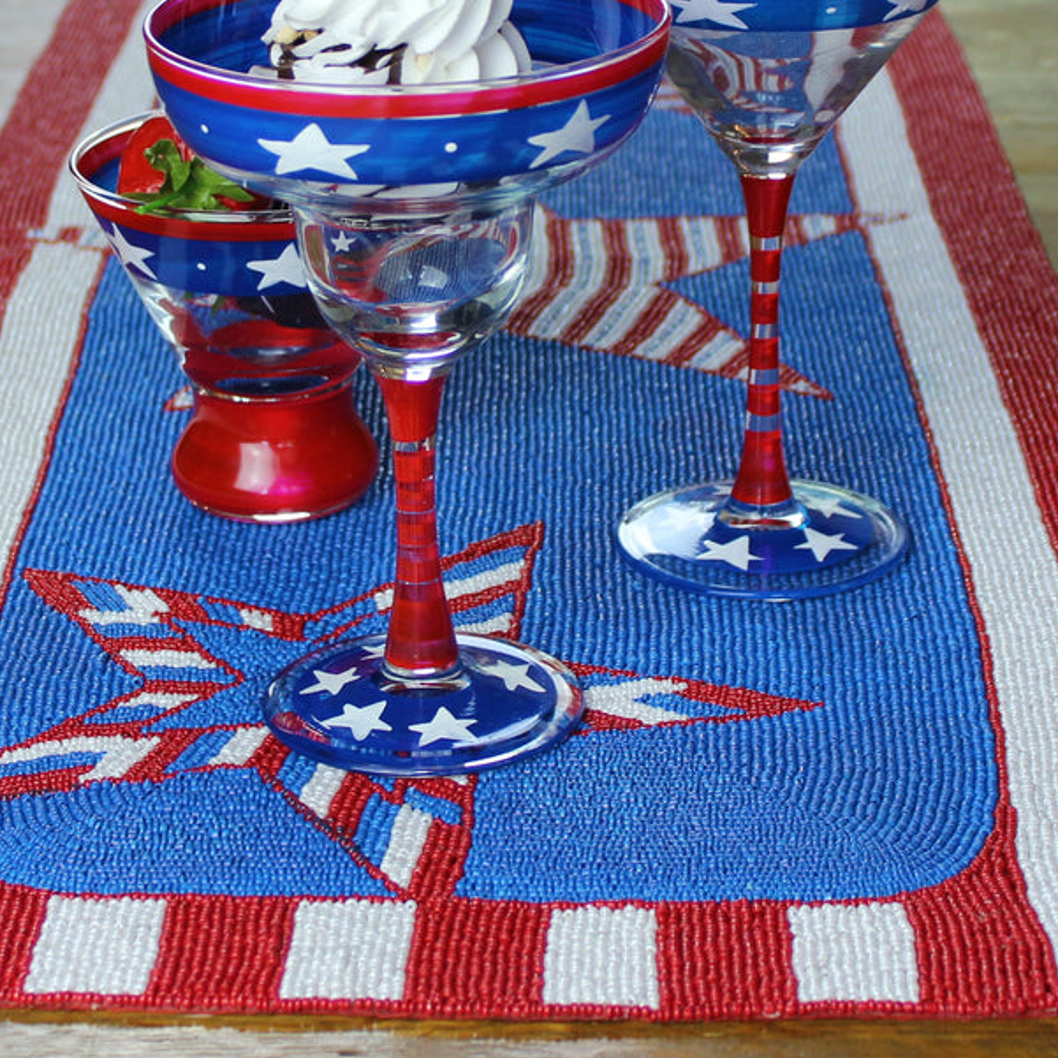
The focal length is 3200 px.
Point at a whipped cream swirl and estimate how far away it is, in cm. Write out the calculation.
Position in the image: (396, 13)
Opposite edges: (273, 14), (507, 13)
Size in pixels = √((507 − 273)² + (14 − 13)²) = 234 px
Real size ≈ 4.9 cm
Depth = focal length × real size ÷ size in pixels = 3200 × 4.9 ÷ 234 = 67.0 cm
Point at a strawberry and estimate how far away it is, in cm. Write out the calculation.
Position in the image: (175, 176)
Opposite edges: (122, 152), (264, 208)
Size in pixels = √((264 − 122)² + (208 − 152)²) = 153 px
Real size ≈ 3.9 cm
Depth = focal length × real size ÷ size in pixels = 3200 × 3.9 ÷ 153 = 81.6 cm
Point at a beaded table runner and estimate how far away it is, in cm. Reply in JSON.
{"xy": [706, 749], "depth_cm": 71.3}
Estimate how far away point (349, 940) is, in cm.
64.8
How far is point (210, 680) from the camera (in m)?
0.75
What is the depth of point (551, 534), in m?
0.81
